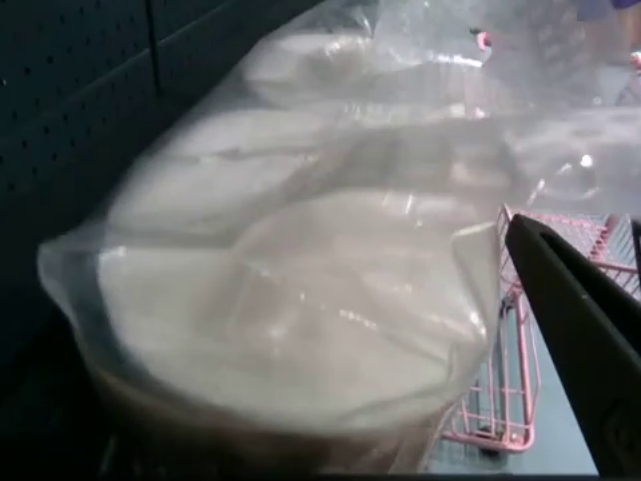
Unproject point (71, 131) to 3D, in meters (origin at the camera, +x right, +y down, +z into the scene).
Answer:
(-0.222, -0.097, 0.386)

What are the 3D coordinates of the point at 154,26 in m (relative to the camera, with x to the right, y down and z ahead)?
(-0.183, -0.236, 0.481)

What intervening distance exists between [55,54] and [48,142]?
0.233 ft

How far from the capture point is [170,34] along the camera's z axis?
1.696ft

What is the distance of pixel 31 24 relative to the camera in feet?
1.059

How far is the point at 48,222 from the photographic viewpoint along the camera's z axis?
12.96 inches

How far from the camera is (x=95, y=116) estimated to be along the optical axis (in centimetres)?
41.4

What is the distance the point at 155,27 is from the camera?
0.481 metres

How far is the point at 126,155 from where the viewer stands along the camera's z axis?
0.409 metres

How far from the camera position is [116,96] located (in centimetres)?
44.1

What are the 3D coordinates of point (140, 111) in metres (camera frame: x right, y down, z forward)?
(-0.195, -0.140, 0.474)

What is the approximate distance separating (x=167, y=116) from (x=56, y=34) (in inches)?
5.38

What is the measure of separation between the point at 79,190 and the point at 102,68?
0.131 m

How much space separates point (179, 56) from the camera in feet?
1.789

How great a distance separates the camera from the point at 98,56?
402 millimetres
